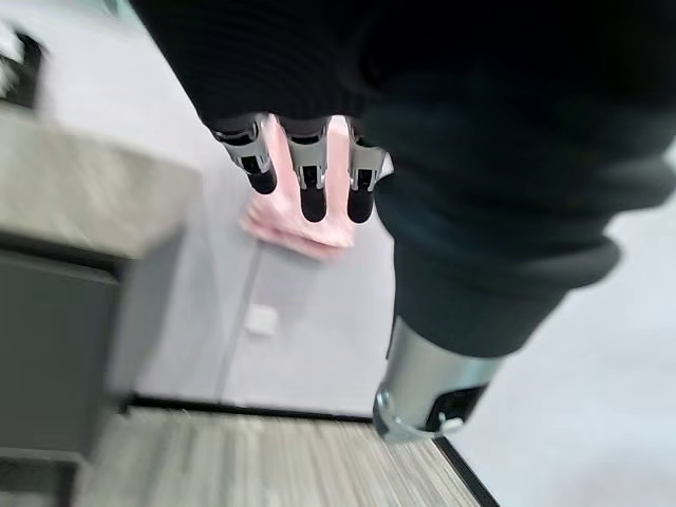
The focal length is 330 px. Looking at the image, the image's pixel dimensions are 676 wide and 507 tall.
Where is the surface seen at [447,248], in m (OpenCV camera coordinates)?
(0.022, -0.005, 0.070)

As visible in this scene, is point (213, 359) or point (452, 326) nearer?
point (452, 326)

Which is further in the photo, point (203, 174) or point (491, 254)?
point (203, 174)

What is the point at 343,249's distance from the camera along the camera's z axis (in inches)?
34.12

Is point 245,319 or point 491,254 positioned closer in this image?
point 491,254

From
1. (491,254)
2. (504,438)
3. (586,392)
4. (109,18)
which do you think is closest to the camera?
(491,254)

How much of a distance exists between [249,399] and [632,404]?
3.073 ft

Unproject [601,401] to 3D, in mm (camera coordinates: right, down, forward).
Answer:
(606, 305, 777)

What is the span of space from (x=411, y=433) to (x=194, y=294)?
0.816 metres

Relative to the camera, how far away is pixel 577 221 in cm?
6.5

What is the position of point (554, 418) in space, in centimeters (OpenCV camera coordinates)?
(54.8, 38.3, 86.5)

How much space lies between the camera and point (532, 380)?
95.3 cm

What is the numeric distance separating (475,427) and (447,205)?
121.7cm

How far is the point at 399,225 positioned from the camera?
7.5 cm

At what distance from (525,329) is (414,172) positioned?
0.055 meters

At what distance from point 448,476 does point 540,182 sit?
126.3 cm

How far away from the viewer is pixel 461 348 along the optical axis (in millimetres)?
81

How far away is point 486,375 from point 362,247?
77.9 centimetres

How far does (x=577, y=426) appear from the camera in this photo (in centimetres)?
80.9

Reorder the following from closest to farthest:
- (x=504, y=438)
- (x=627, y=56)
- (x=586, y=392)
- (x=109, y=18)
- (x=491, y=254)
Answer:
(x=627, y=56) → (x=491, y=254) → (x=109, y=18) → (x=586, y=392) → (x=504, y=438)

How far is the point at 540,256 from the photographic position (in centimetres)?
6.7

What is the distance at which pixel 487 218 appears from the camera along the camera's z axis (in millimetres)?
64

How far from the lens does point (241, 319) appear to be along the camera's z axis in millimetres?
877
